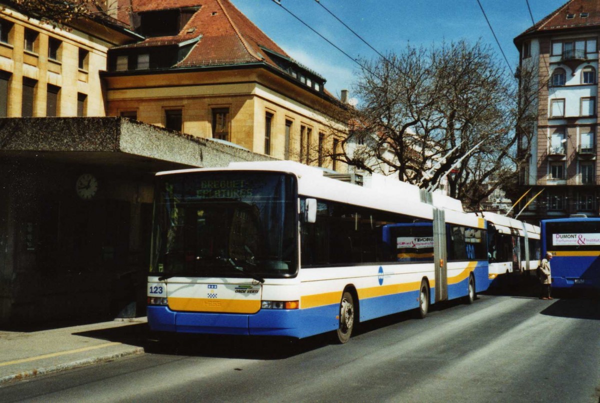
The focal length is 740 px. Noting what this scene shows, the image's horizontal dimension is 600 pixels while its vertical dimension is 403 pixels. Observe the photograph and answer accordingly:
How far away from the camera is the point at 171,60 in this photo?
131 feet

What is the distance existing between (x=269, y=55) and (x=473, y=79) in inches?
493

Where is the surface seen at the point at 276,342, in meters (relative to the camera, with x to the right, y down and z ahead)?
(-0.40, 2.41, 12.64)

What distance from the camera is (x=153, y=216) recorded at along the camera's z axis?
36.1 feet

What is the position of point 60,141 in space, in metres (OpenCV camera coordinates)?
(-4.04, -1.01, 12.53)

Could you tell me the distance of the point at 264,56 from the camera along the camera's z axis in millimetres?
40125

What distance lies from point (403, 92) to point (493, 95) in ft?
19.1

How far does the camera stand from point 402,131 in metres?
32.2

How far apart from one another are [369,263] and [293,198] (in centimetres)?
351

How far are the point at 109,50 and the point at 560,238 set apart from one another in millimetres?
27164

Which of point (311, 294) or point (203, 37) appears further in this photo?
point (203, 37)

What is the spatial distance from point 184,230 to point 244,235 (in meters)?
0.99

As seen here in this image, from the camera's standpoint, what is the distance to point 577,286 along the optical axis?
24719 millimetres

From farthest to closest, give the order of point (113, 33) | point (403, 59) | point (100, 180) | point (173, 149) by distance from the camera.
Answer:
1. point (113, 33)
2. point (403, 59)
3. point (100, 180)
4. point (173, 149)

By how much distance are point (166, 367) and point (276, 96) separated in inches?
1243

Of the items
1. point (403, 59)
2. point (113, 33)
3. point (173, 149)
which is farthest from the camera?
point (113, 33)

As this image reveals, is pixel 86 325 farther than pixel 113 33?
No

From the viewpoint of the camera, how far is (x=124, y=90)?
41.1 m

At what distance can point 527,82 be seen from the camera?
42688 mm

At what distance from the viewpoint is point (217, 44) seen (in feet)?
132

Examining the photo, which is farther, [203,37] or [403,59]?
[203,37]

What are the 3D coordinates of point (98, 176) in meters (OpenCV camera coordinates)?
(-4.43, -0.55, 16.28)

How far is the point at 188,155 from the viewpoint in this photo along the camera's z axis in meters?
14.5
